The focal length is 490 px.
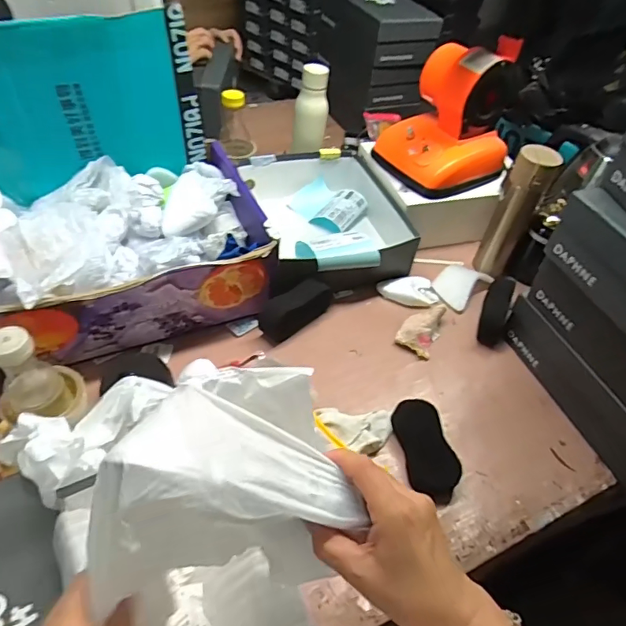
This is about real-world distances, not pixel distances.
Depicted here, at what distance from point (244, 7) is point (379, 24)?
1.771 m

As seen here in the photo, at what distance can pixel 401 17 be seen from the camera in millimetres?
1033

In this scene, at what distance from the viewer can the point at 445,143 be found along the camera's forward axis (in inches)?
33.65

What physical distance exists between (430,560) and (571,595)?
3.224ft

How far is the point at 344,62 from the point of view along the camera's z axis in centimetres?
118.1

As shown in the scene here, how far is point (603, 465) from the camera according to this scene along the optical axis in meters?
0.653

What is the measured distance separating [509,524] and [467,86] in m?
0.668

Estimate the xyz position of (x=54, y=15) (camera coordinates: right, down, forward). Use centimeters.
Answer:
(-34.0, -39.1, 64.1)

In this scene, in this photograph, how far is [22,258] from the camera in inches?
24.84

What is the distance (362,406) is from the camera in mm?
698

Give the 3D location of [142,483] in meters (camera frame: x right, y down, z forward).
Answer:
(-0.103, 0.103, 0.295)

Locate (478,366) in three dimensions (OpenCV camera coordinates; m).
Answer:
(0.258, 0.083, 0.762)

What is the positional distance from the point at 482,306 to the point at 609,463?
0.294 m

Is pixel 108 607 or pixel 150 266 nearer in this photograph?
pixel 108 607

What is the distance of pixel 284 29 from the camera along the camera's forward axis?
2.389 m

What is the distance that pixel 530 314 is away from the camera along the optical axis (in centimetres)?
72.7

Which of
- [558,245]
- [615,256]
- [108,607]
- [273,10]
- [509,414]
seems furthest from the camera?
[273,10]

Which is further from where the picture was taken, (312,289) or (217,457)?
(312,289)

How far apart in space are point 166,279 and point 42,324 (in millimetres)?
165

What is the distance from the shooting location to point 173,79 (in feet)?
2.457

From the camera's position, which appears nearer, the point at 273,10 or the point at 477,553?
the point at 477,553

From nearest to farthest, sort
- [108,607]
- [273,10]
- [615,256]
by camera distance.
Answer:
[108,607], [615,256], [273,10]

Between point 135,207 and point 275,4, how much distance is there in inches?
80.71
